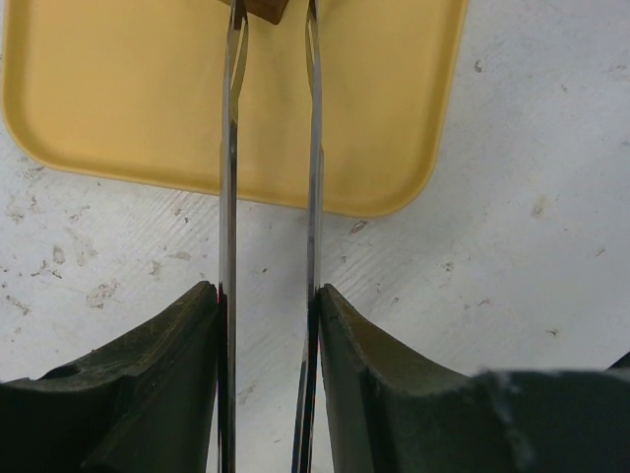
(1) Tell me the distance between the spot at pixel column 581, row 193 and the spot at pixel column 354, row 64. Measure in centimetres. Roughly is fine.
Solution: 14 cm.
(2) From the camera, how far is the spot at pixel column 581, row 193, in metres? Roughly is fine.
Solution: 0.24 m.
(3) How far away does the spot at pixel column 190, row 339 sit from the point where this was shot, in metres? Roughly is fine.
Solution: 0.10 m.
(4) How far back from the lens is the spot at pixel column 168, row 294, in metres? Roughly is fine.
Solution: 0.23 m.
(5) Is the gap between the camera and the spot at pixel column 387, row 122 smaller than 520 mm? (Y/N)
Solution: Y.
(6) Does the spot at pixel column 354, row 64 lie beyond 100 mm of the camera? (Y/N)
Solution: Y.
